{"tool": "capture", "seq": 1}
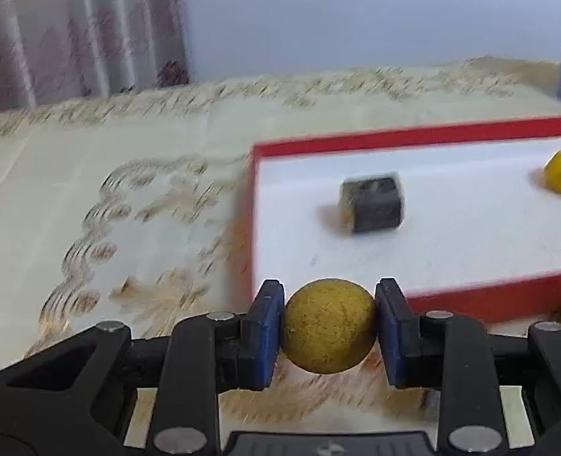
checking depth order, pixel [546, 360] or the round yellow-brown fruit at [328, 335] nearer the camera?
pixel [546, 360]
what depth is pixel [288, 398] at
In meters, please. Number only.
0.225
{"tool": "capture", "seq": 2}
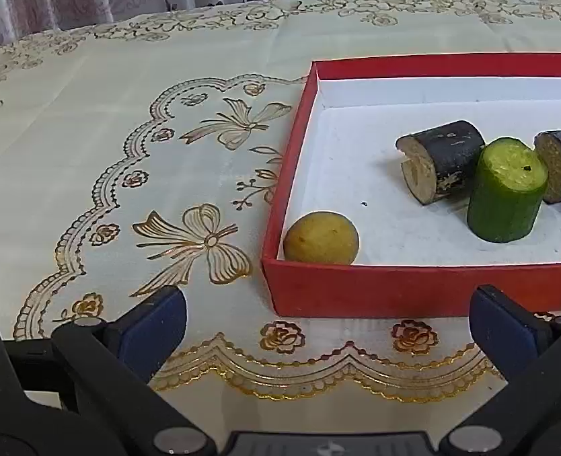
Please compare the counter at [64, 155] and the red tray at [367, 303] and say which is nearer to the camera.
red tray
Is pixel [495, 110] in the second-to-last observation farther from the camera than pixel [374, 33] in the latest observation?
Yes.
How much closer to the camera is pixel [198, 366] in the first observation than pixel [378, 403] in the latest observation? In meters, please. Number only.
0.091
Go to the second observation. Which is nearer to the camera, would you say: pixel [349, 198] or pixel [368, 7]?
pixel [349, 198]
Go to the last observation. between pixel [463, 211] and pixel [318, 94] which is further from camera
pixel [318, 94]
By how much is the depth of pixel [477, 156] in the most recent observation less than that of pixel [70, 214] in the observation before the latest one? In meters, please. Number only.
0.153
